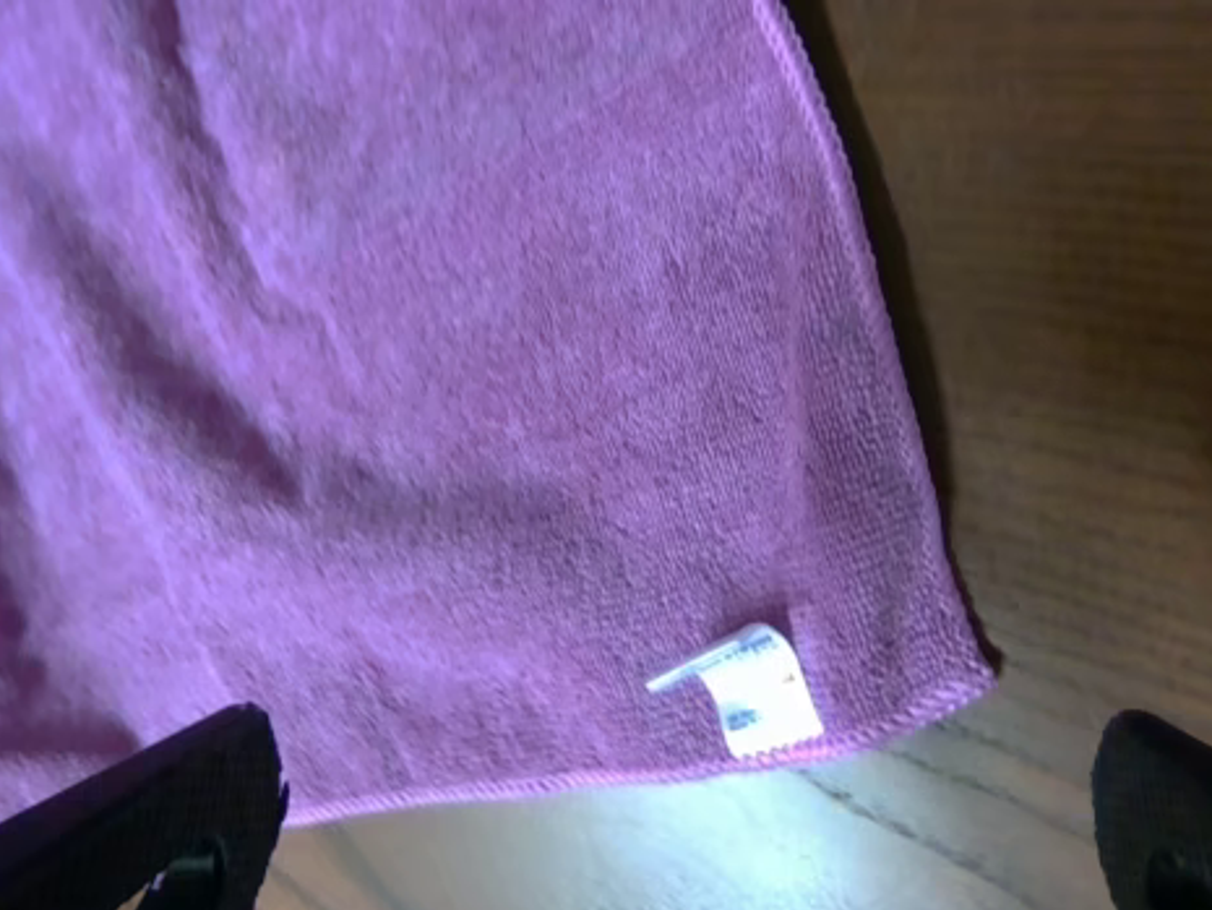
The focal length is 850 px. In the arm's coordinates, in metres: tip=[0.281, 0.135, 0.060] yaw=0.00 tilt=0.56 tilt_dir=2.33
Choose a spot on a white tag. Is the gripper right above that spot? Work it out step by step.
White tag: pixel (746, 668)
Going straight down, the gripper lands at: (822, 644)
Gap right in the image ≈ -0.016 m
Gap up in the image ≈ -0.007 m
Image right, in the arm's axes = (cos(yaw), sin(yaw)) = (cos(0.00), sin(0.00)) = (1.000, 0.000)
Image up, in the arm's axes = (-sin(yaw), cos(yaw)) = (0.000, 1.000)
Move = gap right × image right + gap up × image up = -0.016 × (1.000, 0.000) + (-0.007) × (0.000, 1.000) = (-0.016, -0.007) m
New position = tip + move = (0.281, 0.135) + (-0.016, -0.007) = (0.265, 0.128) m
Distance to move = √((-0.016)² + (-0.007)²) = 0.017 m
Lined up (within 0.02 m)? 0.017 < 0.02, so yes
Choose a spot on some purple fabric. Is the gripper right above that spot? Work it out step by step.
Purple fabric: pixel (428, 408)
Going straight down, the gripper lands at: (822, 644)
Gap right in the image ≈ -0.092 m
Gap up in the image ≈ 0.044 m
Image right, in the arm's axes = (cos(yaw), sin(yaw)) = (cos(0.00), sin(0.00)) = (1.000, 0.000)
Image up, in the arm's axes = (-sin(yaw), cos(yaw)) = (0.000, 1.000)
Move = gap right × image right + gap up × image up = -0.092 × (1.000, 0.000) + 0.044 × (0.000, 1.000) = (-0.092, 0.044) m
New position = tip + move = (0.281, 0.135) + (-0.092, 0.044) = (0.189, 0.179) m
Distance to move = √((-0.092)² + 0.044²) = 0.102 m
Lined up (within 0.02 m)? 0.102 ≥ 0.02, so no
